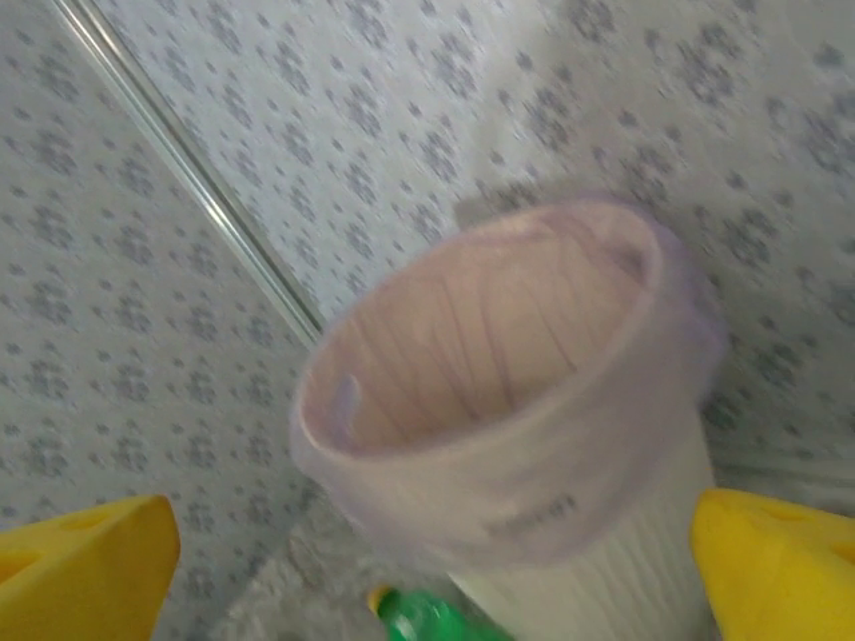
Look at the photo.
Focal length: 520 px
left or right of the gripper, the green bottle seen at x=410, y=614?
Left.
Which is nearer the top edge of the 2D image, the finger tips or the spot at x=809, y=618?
The finger tips.
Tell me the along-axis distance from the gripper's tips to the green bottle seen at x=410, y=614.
23.8 centimeters.
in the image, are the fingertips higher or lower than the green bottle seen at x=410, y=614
Higher.
